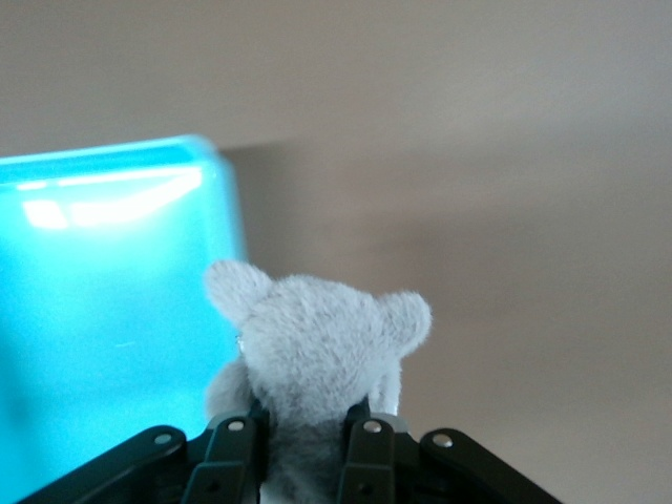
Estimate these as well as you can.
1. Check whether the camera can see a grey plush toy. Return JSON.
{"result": true}
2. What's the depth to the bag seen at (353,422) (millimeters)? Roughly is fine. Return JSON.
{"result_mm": null}
